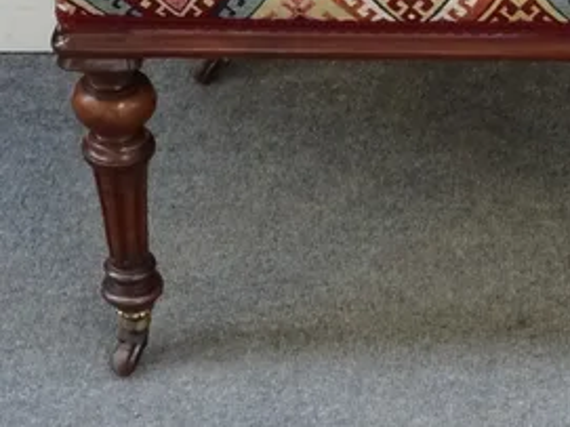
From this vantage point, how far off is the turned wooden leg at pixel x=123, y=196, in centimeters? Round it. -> about 261 cm
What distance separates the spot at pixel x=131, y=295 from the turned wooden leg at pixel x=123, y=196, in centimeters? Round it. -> about 12 cm
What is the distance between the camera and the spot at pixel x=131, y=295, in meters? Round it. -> about 2.67 m
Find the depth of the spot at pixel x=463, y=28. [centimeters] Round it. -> about 251 cm
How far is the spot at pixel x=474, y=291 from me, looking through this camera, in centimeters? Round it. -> about 281 cm
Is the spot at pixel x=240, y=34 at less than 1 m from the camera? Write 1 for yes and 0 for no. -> 0
